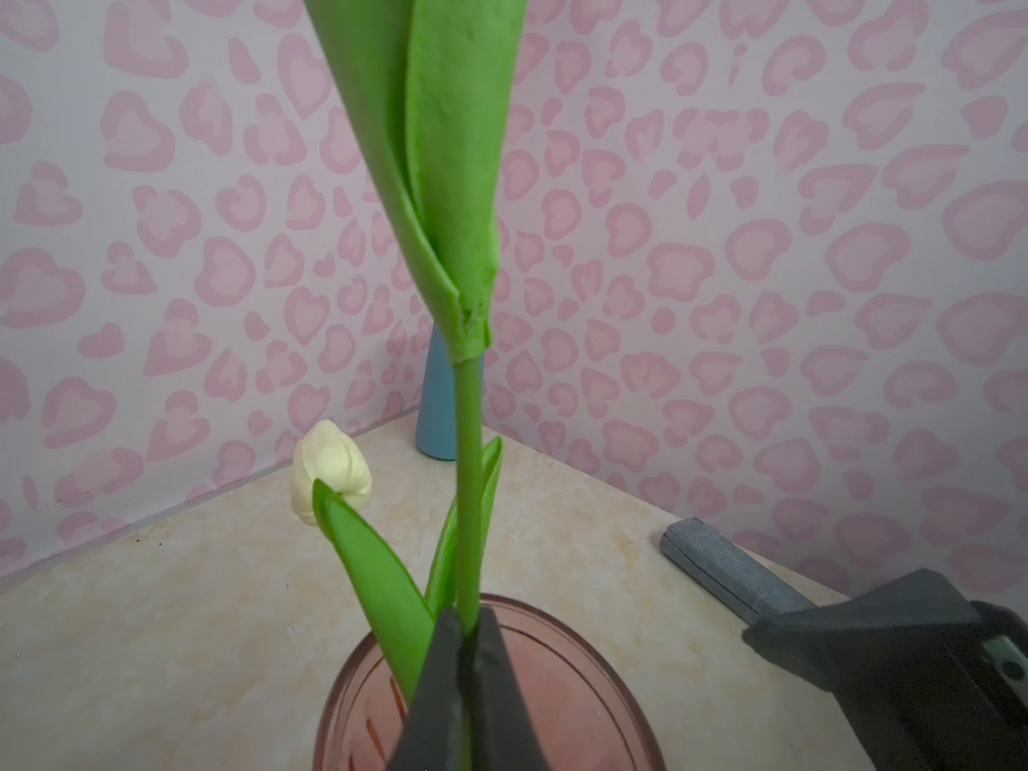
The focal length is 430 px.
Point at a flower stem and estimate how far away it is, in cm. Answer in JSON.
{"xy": [469, 371], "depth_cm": 7.5}
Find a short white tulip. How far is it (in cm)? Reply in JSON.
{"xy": [327, 459], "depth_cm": 17.4}
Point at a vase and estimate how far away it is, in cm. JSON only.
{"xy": [593, 732], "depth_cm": 14.1}
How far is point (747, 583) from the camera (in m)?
0.471
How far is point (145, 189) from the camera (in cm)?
41.4
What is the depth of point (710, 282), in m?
0.601
